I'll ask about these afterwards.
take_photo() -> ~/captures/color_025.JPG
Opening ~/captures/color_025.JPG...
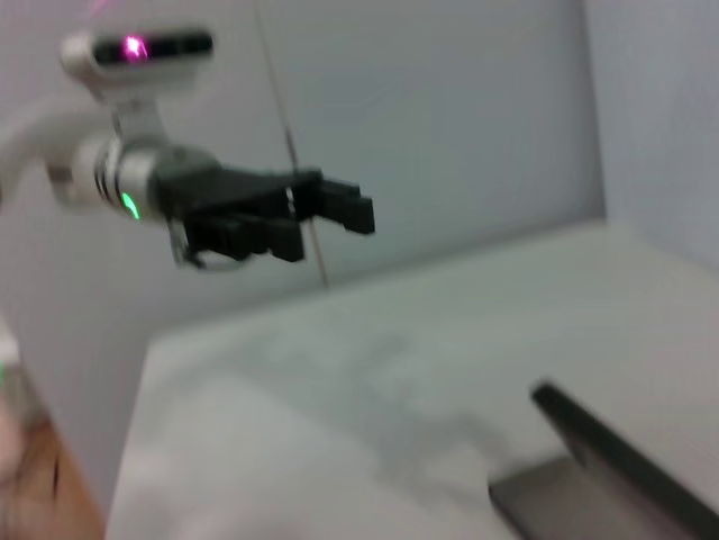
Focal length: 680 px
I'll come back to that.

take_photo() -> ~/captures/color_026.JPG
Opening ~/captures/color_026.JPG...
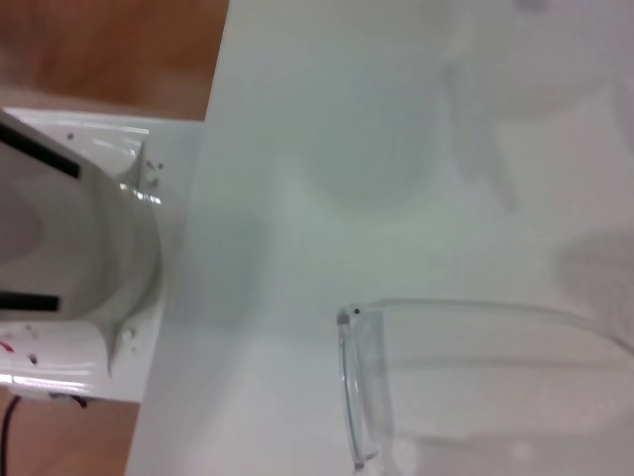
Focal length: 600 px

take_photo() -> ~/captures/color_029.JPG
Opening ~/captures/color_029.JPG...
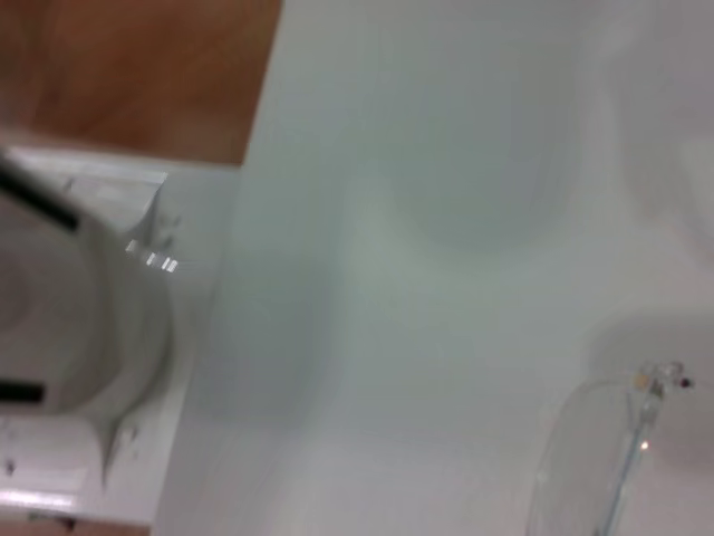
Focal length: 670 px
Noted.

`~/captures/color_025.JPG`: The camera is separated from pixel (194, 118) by 74.2 cm.
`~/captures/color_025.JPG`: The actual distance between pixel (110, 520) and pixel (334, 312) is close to 34.0 cm.
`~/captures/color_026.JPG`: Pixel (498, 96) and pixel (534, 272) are 9.5 cm apart.
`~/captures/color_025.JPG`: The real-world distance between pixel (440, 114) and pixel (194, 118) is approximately 27.5 cm.
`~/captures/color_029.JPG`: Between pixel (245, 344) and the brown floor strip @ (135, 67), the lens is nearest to pixel (245, 344).
